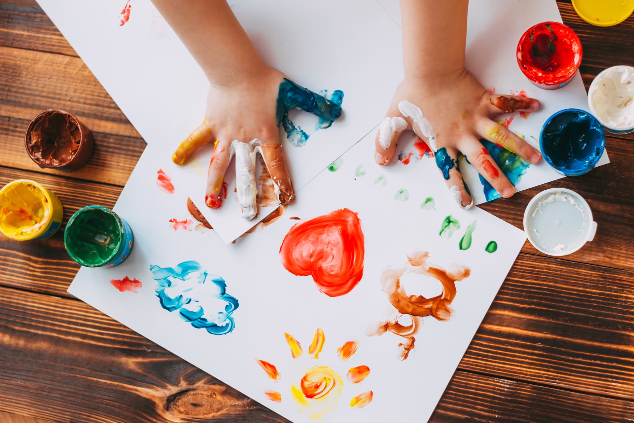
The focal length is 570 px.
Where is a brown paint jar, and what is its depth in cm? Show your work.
Pixel: (58, 140)
Opposite edges: (26, 128), (92, 153)
Size in pixels = sqrt((92 - 26)^2 + (153 - 128)^2) = 71 px
Actual size: about 5.2 cm
Distance = focal length * actual size / size in pixels = 570 * 5.2 / 71 = 41.7 cm
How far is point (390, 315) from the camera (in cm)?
40.8
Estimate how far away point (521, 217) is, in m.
0.406
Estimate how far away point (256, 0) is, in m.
0.432
